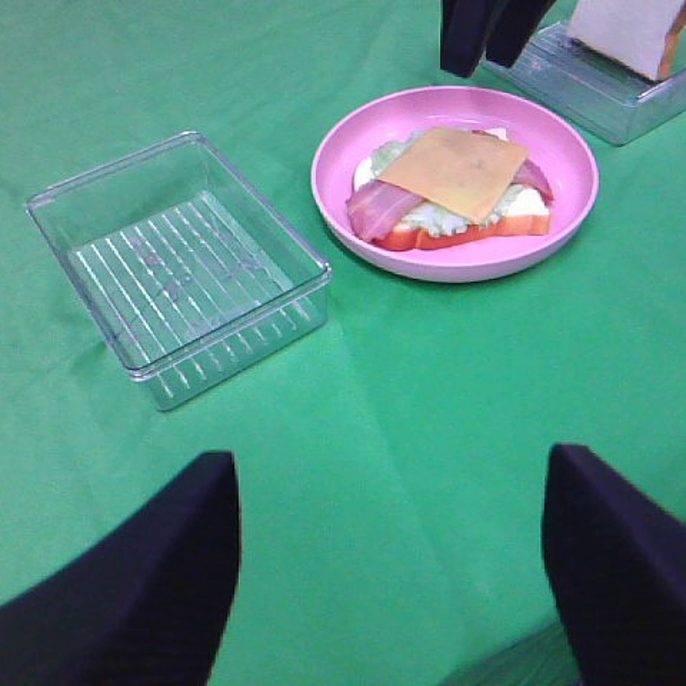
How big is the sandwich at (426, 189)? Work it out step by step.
True span ≈ 14.5 cm
Endpoints: (347, 200), (541, 174)
Apparent span = √((541 - 347)² + (200 - 174)²) = 196 px
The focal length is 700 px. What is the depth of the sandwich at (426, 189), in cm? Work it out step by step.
Depth = focal length × true span / apparent span = 700 × 14.5 / 196 = 51.8 cm
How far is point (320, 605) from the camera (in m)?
0.353
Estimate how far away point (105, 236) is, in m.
0.532
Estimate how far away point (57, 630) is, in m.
0.068
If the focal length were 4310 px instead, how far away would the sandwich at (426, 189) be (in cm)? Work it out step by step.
Depth = focal length × true span / apparent span = 4310 × 14.5 / 196 = 318.9 cm
